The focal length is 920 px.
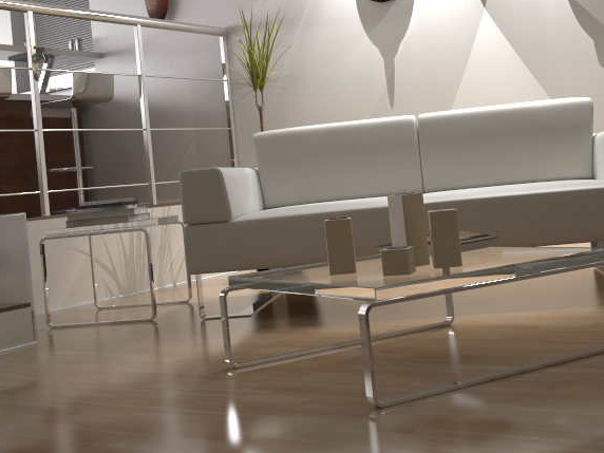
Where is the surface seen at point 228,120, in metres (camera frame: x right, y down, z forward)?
(-0.45, -0.65, 5.66)

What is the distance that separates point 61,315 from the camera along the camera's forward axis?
4.21 metres

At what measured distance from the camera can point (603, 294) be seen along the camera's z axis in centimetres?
329

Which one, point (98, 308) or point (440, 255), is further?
point (98, 308)

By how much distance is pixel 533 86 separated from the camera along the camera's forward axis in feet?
15.1

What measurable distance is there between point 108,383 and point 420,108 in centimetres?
291

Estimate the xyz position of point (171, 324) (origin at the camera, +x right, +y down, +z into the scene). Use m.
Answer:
(-0.50, 0.37, 3.55)

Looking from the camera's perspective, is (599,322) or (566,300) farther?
(566,300)

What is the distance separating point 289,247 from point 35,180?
3.09 meters

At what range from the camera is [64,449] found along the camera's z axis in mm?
1886

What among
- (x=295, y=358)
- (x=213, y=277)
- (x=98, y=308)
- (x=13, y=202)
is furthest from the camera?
(x=13, y=202)

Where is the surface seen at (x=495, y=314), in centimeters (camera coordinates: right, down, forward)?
(63, 28, 307)

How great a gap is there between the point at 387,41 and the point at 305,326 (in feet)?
7.66

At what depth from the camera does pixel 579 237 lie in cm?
324

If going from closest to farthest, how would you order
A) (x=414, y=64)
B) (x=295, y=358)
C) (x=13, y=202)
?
(x=295, y=358)
(x=414, y=64)
(x=13, y=202)

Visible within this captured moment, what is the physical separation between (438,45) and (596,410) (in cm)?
333

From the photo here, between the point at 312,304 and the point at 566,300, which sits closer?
the point at 566,300

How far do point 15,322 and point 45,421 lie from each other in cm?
126

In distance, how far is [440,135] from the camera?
3.93 meters

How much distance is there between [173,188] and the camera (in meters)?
6.00

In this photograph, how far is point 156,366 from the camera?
2.70m

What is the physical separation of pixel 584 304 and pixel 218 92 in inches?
126

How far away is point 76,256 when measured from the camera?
4.55m
